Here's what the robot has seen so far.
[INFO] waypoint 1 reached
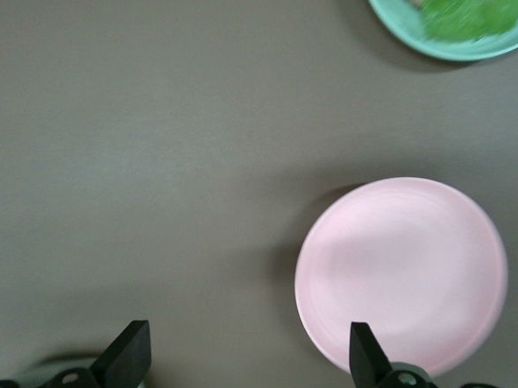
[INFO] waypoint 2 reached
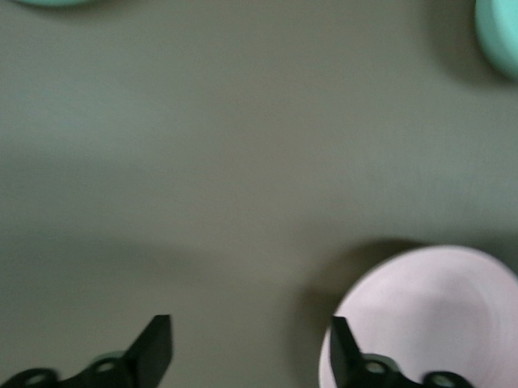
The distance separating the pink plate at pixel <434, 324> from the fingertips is 218 mm.
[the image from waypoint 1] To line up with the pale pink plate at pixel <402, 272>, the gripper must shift right.
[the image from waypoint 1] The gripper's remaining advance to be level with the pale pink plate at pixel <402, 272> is 174 mm.
